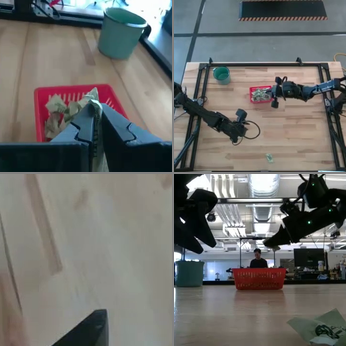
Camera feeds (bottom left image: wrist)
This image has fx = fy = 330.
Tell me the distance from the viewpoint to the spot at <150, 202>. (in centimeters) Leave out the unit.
20.9
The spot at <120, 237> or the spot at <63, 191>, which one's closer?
spot at <120, 237>
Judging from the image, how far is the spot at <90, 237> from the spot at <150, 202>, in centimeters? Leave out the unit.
4.8
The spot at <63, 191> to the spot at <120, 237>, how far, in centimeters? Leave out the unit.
6.6
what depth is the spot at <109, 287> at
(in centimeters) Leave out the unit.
21.0
